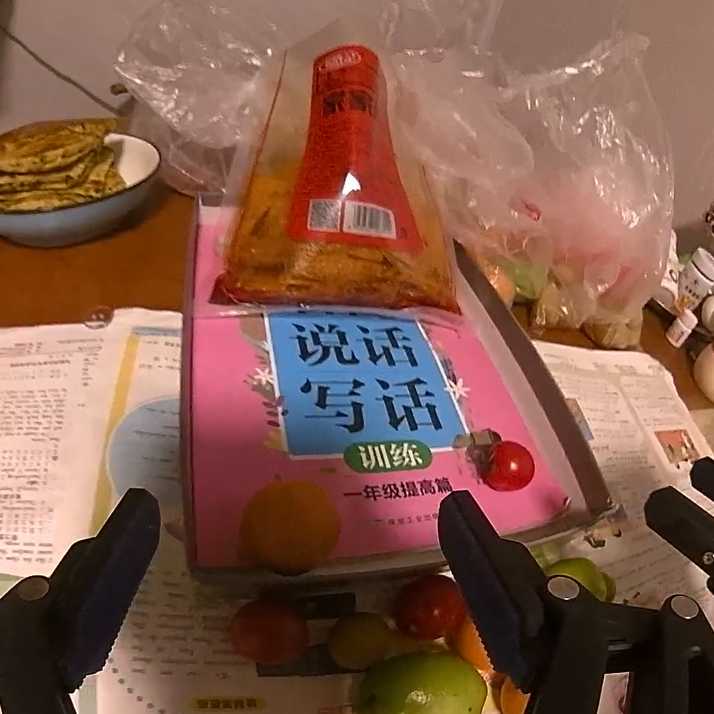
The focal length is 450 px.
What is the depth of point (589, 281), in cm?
34.2
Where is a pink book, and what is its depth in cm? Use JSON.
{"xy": [363, 403], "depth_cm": 26.2}
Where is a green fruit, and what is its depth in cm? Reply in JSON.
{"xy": [423, 697], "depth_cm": 13.3}
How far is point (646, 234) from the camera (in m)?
0.274
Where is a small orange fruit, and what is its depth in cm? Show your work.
Position in the image: (288, 528)
Edges: (239, 527), (341, 527)
Size in pixels = 341 - 239 = 102 px
Actual size: about 4.0 cm
Depth = focal length * actual size / size in pixels = 450 * 4.0 / 102 = 17.6 cm
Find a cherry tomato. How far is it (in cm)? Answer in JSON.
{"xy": [509, 465], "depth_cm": 22.2}
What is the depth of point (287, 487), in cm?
17.4
